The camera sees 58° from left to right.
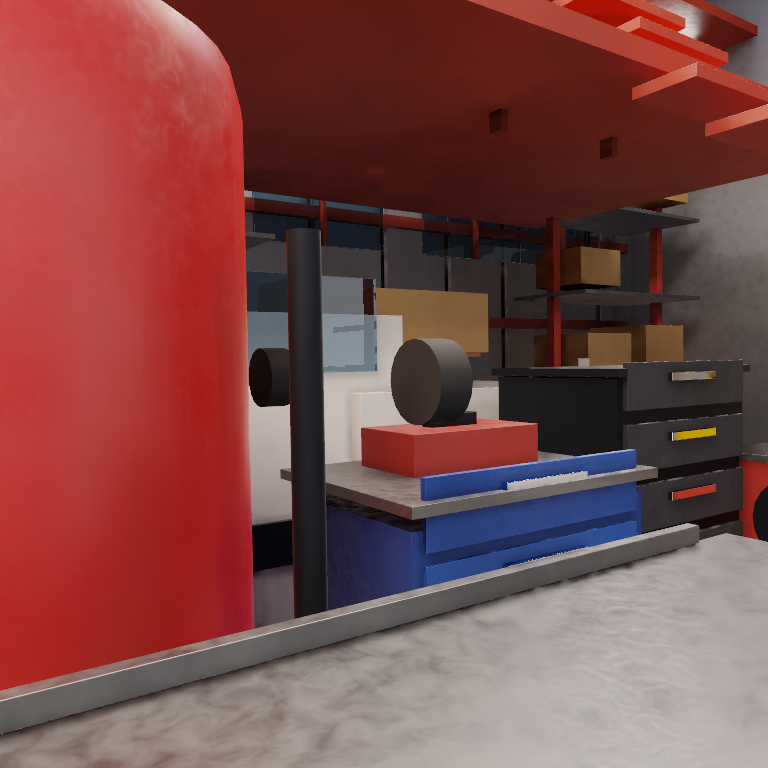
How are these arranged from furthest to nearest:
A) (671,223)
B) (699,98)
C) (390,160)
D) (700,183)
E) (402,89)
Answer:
(671,223), (700,183), (390,160), (402,89), (699,98)

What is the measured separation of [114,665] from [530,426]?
1507 millimetres

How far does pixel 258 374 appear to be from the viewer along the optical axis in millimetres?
2094

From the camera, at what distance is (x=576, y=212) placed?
5559 mm

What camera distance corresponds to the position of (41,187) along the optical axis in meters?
0.943

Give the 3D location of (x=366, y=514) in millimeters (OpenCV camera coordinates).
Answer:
(-46, 341, 1790)

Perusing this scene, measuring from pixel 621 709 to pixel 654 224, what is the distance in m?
6.175

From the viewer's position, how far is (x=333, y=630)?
1.035 meters

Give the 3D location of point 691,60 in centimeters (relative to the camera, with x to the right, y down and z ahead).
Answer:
(131.3, -138.1, 293.0)

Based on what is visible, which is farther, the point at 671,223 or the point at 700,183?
the point at 671,223

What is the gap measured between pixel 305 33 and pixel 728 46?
5332mm

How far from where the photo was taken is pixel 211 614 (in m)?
1.189

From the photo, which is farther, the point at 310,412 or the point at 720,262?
the point at 720,262

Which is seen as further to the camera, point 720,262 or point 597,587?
point 720,262

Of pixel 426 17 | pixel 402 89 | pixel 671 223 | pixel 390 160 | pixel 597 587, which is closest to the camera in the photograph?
pixel 597 587

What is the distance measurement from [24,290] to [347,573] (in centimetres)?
118.2

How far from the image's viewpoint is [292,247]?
3.802 feet

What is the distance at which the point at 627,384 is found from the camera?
7.848 feet

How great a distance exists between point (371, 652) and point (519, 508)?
2.772ft

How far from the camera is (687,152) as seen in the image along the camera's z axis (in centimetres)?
396.8

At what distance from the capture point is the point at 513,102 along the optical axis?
314.9 centimetres

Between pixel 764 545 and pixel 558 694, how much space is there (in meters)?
0.923

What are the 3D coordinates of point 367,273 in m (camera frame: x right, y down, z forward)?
(-0.134, -0.899, 5.581)
